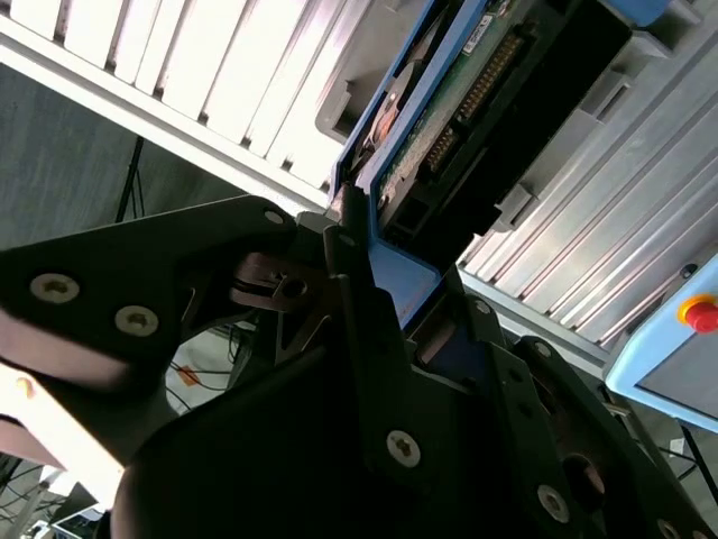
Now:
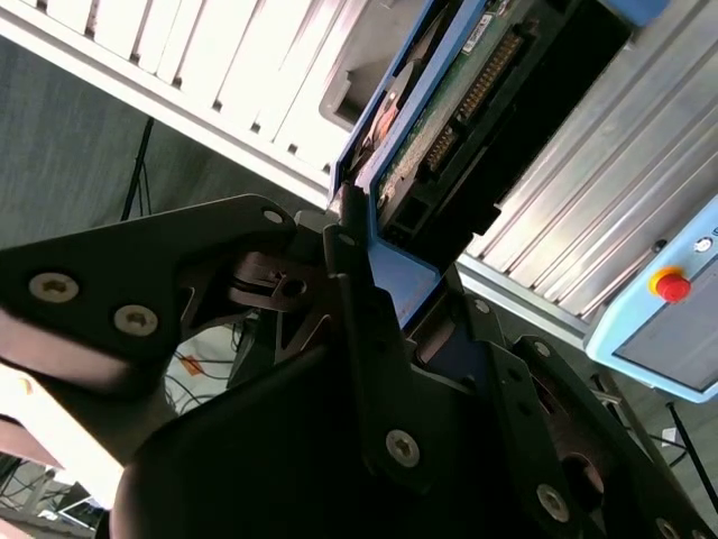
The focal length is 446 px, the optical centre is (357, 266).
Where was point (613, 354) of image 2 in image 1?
[635, 385]
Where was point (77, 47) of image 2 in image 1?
[46, 55]
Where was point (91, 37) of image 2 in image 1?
[60, 43]
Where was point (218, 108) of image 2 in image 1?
[204, 121]
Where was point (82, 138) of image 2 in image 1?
[74, 144]
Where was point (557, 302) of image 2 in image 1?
[574, 329]
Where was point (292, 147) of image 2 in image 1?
[286, 163]
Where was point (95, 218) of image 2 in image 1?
[89, 224]
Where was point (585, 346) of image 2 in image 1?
[604, 376]
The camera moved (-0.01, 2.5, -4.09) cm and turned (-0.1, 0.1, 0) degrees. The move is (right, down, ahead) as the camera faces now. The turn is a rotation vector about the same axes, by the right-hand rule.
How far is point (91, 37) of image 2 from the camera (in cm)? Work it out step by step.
Same point in image 1: (60, 43)
Lens distortion: small
Without the rotation = (60, 43) rotated by (0.1, -0.1, 0) degrees = (59, 42)
Disparity in x = 59 − 91 = -32 px
Pixels from centre = 59 − 357 = -298 px
Depth = (focal length × move right − pixels from centre × move ahead) ÷ disparity = (446 × (-0.01) − (-298) × (-4.09)) ÷ (-32) = (-4.46 − 1218.82) ÷ (-32) = -1223.28 ÷ (-32) = 38.2 cm
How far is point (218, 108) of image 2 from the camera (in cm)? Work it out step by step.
Same point in image 1: (204, 121)
Lens distortion: small
Without the rotation = (204, 121) rotated by (0.1, -0.1, 0) degrees = (203, 120)
Disparity in x = 203 − 218 = -15 px
Pixels from centre = 203 − 357 = -154 px
Depth = (focal length × move right − pixels from centre × move ahead) ÷ disparity = (446 × (-0.01) − (-154) × (-4.09)) ÷ (-15) = (-4.46 − 629.86) ÷ (-15) = -634.32 ÷ (-15) = 42.3 cm
